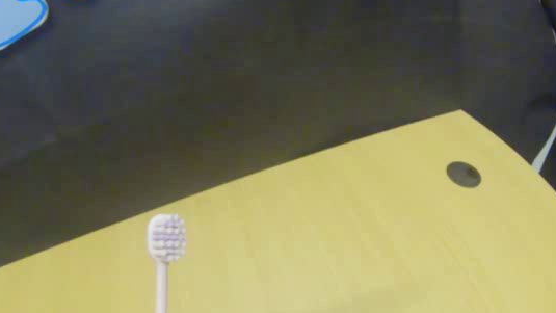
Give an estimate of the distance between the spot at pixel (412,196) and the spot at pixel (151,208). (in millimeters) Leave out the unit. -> 393
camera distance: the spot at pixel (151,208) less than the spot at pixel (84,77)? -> nope
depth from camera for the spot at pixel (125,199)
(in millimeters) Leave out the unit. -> 493
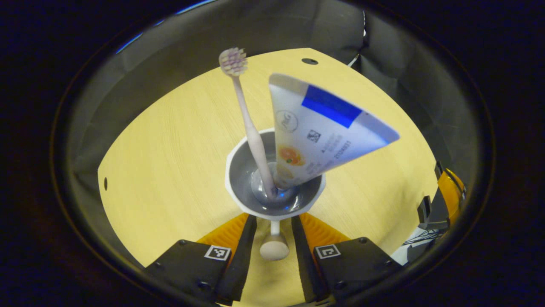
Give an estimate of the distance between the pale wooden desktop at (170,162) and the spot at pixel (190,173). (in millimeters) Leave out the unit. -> 68
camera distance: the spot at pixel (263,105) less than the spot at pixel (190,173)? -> nope
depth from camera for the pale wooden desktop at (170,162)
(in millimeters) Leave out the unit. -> 234
